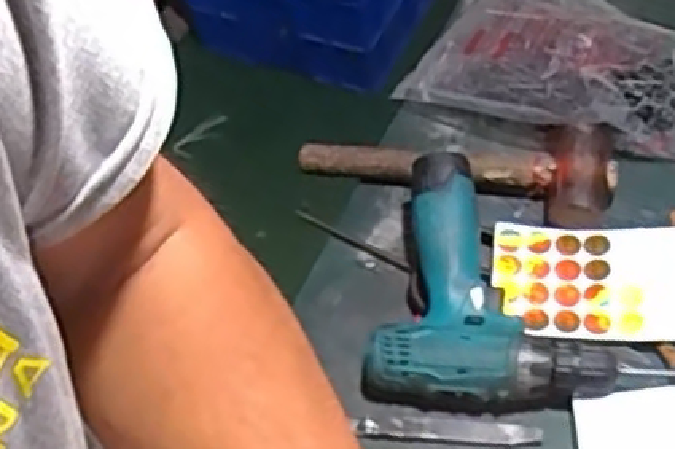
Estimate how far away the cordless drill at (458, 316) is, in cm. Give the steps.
Opposite edges: (455, 152), (455, 412)
Physical span across the line of sight ≈ 20.4 cm
Apparent span = 412 − 152 = 260 px
Focal length ≈ 970 px
Depth = focal length × physical span ÷ apparent span = 970 × 20.4 ÷ 260 = 76.1 cm
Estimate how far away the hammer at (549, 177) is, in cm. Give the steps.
Opposite edges: (299, 167), (616, 167)
Physical span across the line of sight ≈ 28.2 cm
Apparent span = 616 − 299 = 317 px
Depth = focal length × physical span ÷ apparent span = 970 × 28.2 ÷ 317 = 86.3 cm
